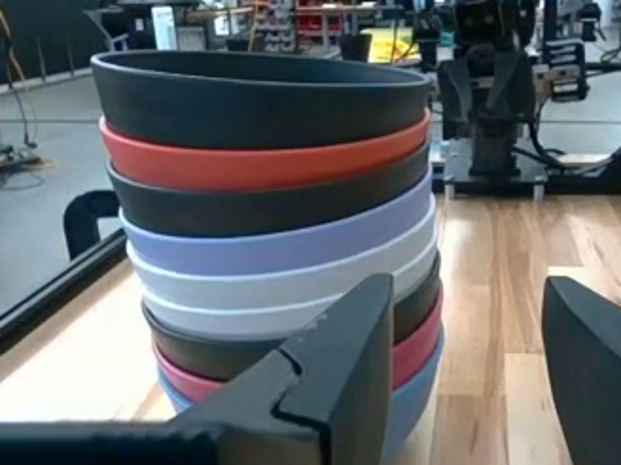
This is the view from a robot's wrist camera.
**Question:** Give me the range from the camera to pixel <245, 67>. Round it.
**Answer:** 34 cm.

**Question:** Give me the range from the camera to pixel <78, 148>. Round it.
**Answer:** 507 cm.

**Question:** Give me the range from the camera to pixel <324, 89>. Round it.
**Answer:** 23 cm.

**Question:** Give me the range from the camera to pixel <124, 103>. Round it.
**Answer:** 24 cm.

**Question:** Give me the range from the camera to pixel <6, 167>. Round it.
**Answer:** 456 cm.

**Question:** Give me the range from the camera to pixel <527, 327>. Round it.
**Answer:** 45 cm.

